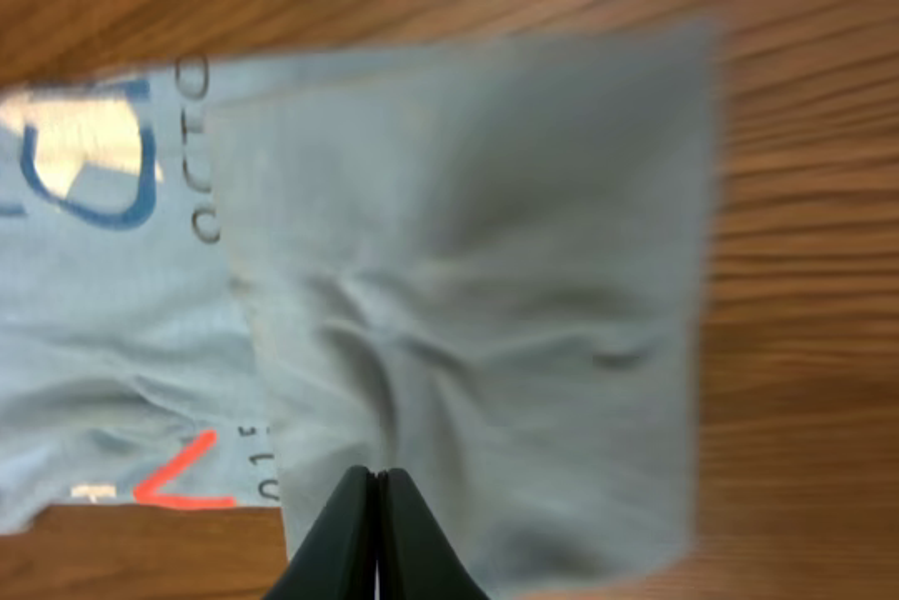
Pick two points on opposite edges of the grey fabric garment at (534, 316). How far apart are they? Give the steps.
Actual size ≈ 16.0 cm
Edge pixels: (255, 346), (697, 299)
Apparent size = √((697 - 255)² + (346 - 299)²) = 444 px
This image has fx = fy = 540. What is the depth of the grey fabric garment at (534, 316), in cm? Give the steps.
Depth = focal length × actual size / apparent size = 540 × 16.0 / 444 = 19.5 cm
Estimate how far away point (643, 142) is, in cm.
16.5
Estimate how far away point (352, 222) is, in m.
0.195
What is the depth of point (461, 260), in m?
0.188
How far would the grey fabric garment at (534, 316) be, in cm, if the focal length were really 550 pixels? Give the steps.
Depth = focal length × actual size / apparent size = 550 × 16.0 / 444 = 19.8 cm
